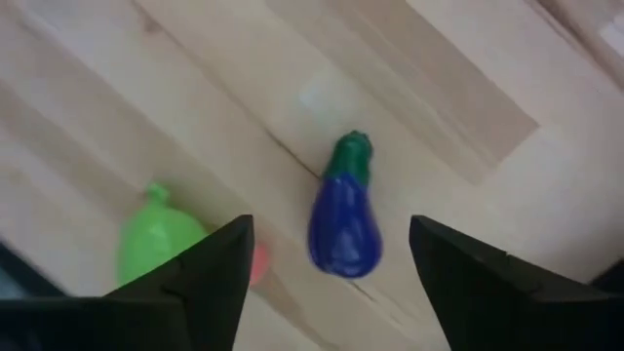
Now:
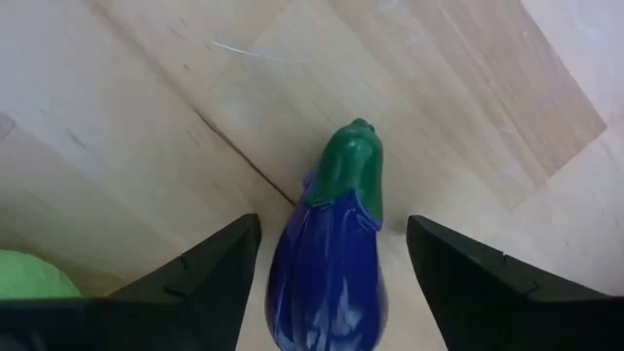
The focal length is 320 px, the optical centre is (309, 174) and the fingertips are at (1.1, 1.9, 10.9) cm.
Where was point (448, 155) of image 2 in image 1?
[420, 146]
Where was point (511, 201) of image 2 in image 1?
[471, 177]
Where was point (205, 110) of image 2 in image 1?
[270, 129]
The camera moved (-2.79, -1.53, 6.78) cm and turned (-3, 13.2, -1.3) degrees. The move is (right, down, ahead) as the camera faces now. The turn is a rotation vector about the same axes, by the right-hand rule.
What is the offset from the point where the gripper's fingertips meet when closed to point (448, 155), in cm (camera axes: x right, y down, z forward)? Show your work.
Match in image 1: (420, 146)
Lens distortion: small
With the camera's turn undone = (420, 146) rotated by (3, -13.2, 1.3) degrees = (343, 132)
Shift in x = 343 - 448 = -105 px
Pixels from centre = 343 - 309 = 34 px
Depth = (focal length × move right - pixels from centre × move ahead) / shift = (320 × (-2.79) - 34 × 6.78) / (-105) = (-892.8 - 230.52) / (-105) = -1123.32 / (-105) = 10.7 cm
Right of the camera = (x - centre x) × depth / focal length = (448 - 309) × 10.7 / 320 = 4.6 cm
Down from the camera = (y - centre y) × depth / focal length = (155 - 174) × 10.7 / 320 = -0.6 cm
Offset = (right, down, depth) - fingertips = (4.6, -0.6, 10.7) - (1.1, 1.9, 10.9) = (3.5, -2.5, -0.2) cm
Between the fingers? no
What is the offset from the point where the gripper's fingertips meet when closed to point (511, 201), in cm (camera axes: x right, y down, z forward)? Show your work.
Match in image 1: (471, 177)
Lens distortion: small
With the camera's turn undone = (471, 177) rotated by (3, -13.2, 1.3) degrees = (387, 163)
Shift in x = 387 - 511 = -124 px
Pixels from centre = 387 - 309 = 78 px
Depth = (focal length × move right - pixels from centre × move ahead) / shift = (320 × (-2.79) - 78 × 6.78) / (-124) = (-892.8 - 528.84) / (-124) = -1421.64 / (-124) = 11.5 cm
Right of the camera = (x - centre x) × depth / focal length = (511 - 309) × 11.5 / 320 = 7.3 cm
Down from the camera = (y - centre y) × depth / focal length = (201 - 174) × 11.5 / 320 = 1.0 cm
Offset = (right, down, depth) - fingertips = (7.3, 1.0, 11.5) - (1.1, 1.9, 10.9) = (6.2, -0.9, 0.6) cm
Between the fingers? no
